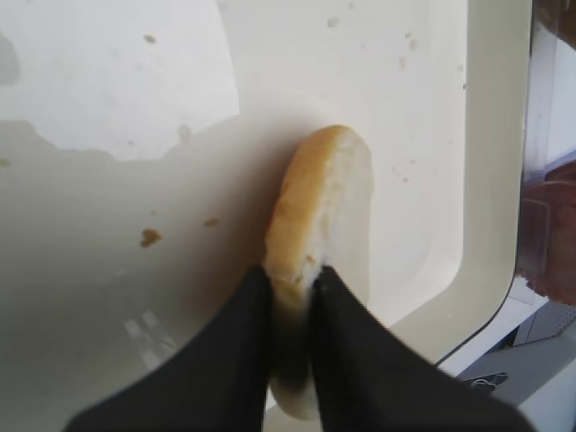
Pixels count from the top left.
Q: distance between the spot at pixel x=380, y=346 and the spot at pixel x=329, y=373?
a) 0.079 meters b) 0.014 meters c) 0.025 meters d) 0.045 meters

b

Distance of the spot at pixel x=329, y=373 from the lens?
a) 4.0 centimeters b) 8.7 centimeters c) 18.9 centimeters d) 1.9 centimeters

b

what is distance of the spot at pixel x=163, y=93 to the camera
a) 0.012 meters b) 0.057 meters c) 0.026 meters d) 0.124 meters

d

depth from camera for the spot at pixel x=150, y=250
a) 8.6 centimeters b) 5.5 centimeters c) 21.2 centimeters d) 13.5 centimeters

d

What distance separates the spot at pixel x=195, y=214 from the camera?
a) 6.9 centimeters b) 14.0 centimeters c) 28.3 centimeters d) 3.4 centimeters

b

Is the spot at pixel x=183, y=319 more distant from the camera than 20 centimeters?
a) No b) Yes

a

